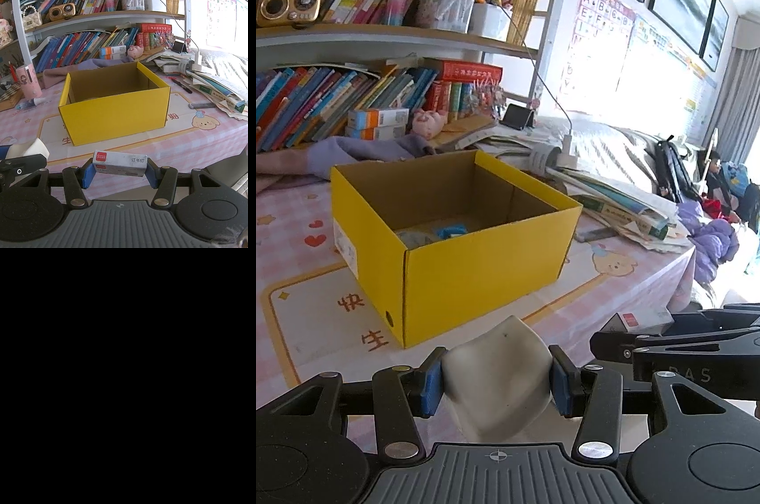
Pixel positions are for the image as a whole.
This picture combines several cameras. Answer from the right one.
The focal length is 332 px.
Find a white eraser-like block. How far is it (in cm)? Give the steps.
Pixel: (499, 380)
Endpoints: (454, 407), (551, 355)
Size in the image = sqrt((551 - 454)^2 + (407 - 355)^2) = 110 px
Physical size: about 4.3 cm
Depth = focal length * physical size / size in the image = 332 * 4.3 / 110 = 13.0 cm
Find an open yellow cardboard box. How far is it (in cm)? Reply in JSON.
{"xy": [481, 260], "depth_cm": 31.9}
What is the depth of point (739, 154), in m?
2.749
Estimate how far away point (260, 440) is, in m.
0.053
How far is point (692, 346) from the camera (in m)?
0.131
